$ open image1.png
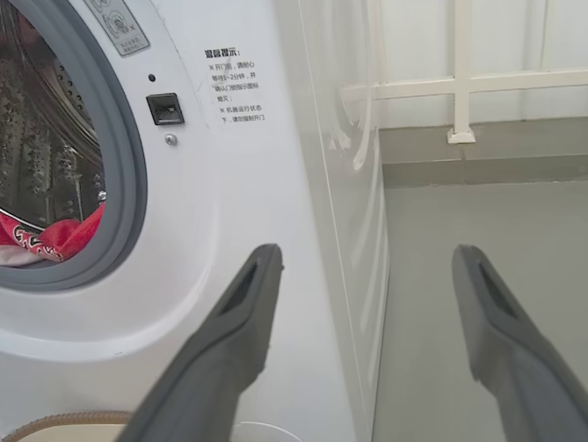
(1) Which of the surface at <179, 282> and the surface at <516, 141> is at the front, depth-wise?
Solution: the surface at <179, 282>
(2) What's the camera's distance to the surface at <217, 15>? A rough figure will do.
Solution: 0.26 meters
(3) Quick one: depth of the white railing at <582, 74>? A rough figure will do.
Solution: 1.02 meters
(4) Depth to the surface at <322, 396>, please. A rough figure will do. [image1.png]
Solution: 0.42 meters
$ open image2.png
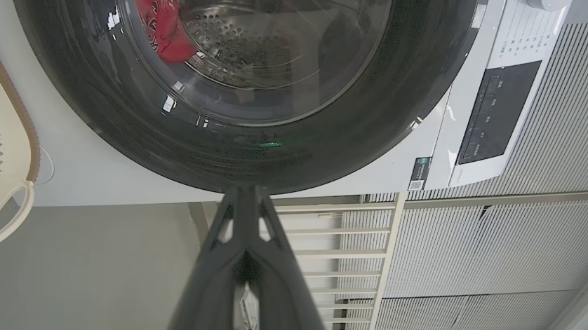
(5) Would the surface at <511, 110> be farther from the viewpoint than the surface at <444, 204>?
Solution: no
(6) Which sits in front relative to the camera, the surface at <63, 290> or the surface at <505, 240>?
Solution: the surface at <63, 290>
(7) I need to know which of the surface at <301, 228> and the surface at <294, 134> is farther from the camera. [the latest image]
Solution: the surface at <301, 228>
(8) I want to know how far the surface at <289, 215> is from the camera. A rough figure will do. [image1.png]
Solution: 0.32 meters
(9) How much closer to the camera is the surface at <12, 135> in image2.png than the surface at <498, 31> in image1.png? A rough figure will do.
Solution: 0.68 meters
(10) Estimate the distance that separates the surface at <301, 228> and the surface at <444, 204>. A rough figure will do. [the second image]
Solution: 0.83 meters
